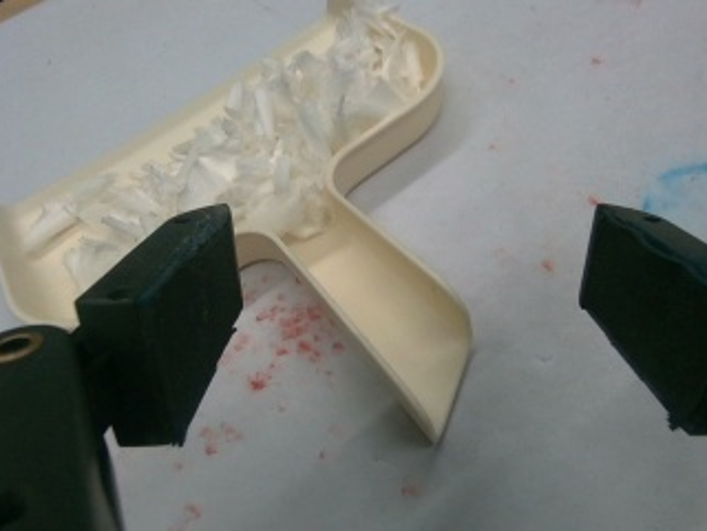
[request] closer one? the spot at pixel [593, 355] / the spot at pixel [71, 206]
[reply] spot at pixel [593, 355]
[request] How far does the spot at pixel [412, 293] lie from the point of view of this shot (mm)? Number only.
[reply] 148
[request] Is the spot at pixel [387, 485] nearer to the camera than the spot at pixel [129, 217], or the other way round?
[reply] spot at pixel [387, 485]
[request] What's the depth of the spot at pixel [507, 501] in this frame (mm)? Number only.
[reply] 111
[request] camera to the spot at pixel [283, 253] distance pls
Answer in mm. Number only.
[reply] 154
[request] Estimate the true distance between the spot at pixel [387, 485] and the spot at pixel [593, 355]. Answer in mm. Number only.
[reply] 64
